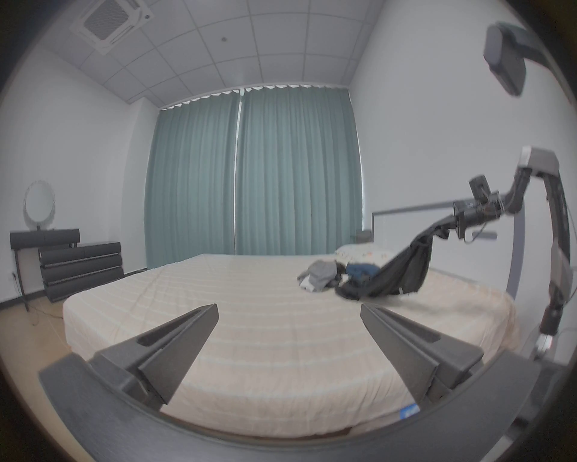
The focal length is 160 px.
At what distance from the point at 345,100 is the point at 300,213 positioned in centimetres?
195.0

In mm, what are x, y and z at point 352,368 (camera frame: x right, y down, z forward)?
(147, 314, 266)

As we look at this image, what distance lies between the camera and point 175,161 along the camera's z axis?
1951 mm

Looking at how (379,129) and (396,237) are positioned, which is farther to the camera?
(379,129)

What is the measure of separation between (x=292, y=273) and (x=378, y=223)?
1.123 meters

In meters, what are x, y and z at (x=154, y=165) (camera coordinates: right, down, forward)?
(-2.189, -1.076, 1.950)

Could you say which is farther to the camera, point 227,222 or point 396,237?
point 227,222

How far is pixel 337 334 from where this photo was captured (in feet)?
1.304

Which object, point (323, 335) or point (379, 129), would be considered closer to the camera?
point (323, 335)

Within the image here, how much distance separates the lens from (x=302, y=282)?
775 mm

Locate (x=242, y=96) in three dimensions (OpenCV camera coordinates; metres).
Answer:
(-0.697, -2.084, 1.903)

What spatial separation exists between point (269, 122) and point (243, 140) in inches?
17.65

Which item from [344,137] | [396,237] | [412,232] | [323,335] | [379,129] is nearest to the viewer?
[323,335]

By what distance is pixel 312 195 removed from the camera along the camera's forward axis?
1.953m

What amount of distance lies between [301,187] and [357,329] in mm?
1765

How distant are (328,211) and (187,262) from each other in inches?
66.59

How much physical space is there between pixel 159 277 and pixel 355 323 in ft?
3.556

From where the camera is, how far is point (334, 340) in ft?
1.228

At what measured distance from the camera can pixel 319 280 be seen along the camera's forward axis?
0.716 meters

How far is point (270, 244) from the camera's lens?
197.9 cm

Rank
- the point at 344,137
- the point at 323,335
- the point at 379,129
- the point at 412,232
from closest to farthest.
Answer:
the point at 323,335
the point at 412,232
the point at 379,129
the point at 344,137

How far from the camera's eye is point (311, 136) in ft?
6.312

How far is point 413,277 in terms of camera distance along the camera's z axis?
0.442m
